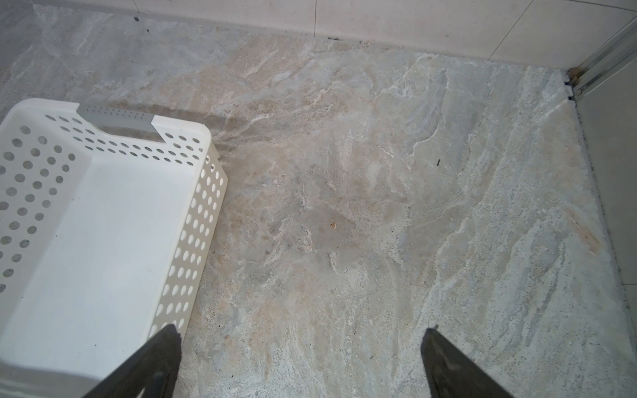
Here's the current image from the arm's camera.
Point column 288, row 14 — depth? (Unit: centimetres) Answer: 37.9
how far is point column 491, row 266 from point column 164, row 156 in real life
(Unit: centimetres) Answer: 41.7
From where this photo was taken, how far away is point column 164, row 156? (Unit: centimetres) Answer: 27.8
dist point column 463, row 373 to point column 532, row 289? (Unit: centimetres) Answer: 27.8
dist point column 322, row 120 to point column 288, row 14? (Unit: centimetres) Answer: 19.9
In this picture, how far from the camera is point column 532, row 289? (Unit: centimetres) Answer: 25.7
is point column 463, row 373 behind point column 322, row 120 depth-wise
Return a boolean. Answer: false
